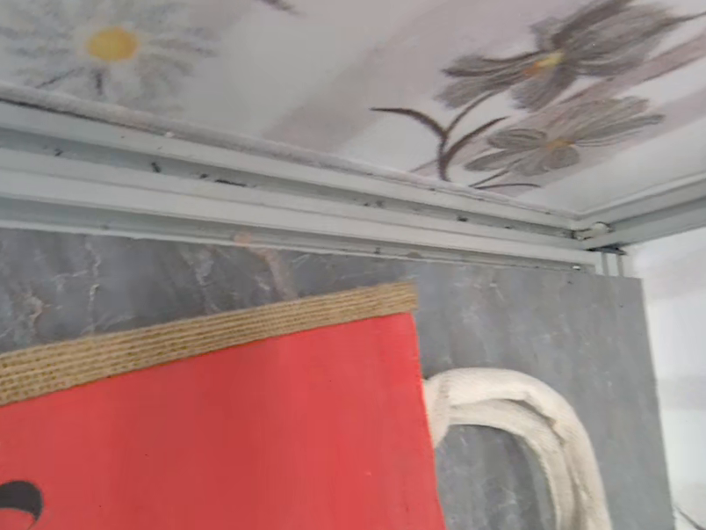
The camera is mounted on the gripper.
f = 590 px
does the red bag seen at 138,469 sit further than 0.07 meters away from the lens yes
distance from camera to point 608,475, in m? 0.452
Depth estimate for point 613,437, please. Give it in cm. 46.3
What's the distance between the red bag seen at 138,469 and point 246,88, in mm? 138
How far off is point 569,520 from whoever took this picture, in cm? 36.3
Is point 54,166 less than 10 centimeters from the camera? no
